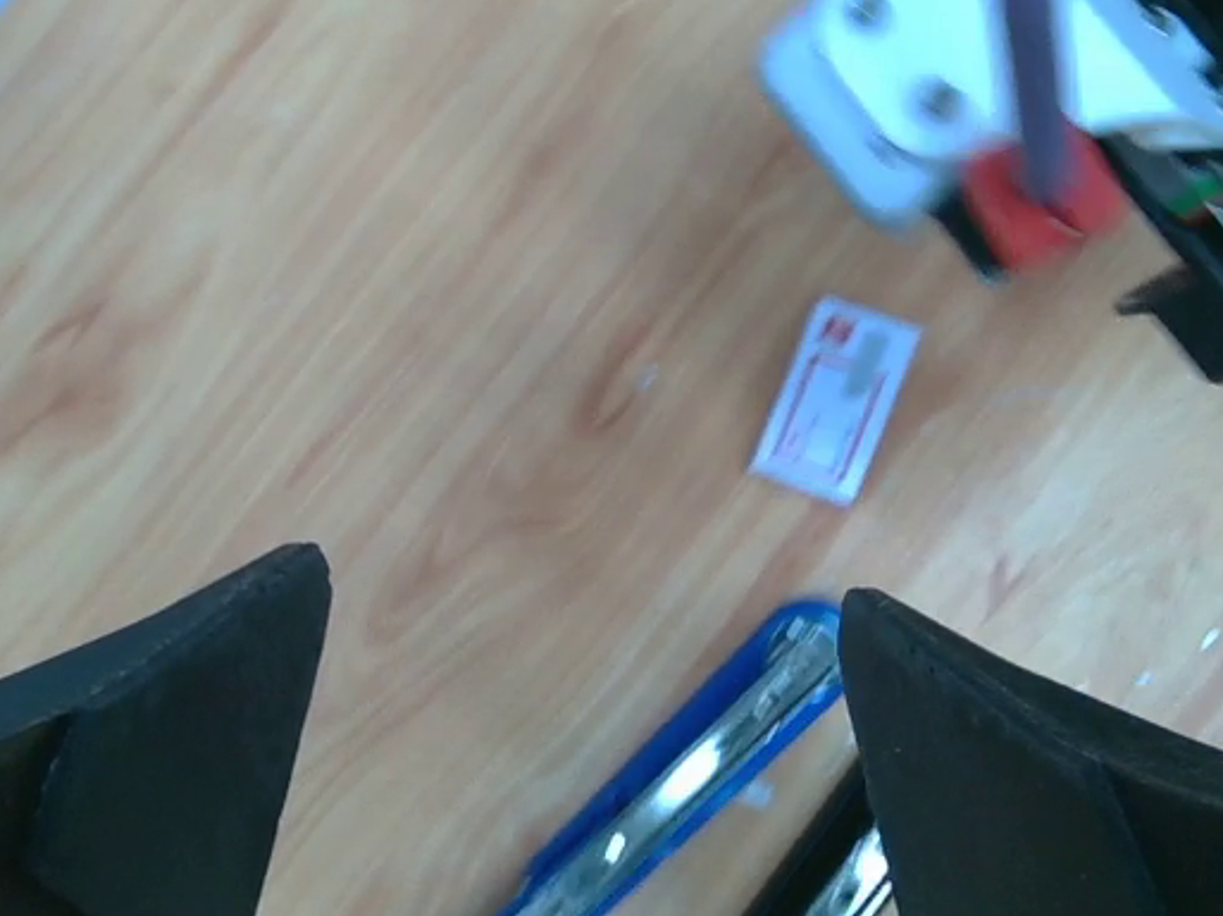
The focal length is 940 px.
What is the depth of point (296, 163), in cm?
39.8
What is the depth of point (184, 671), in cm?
10.0
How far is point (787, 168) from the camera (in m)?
0.36
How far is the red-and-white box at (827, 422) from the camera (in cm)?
34.4
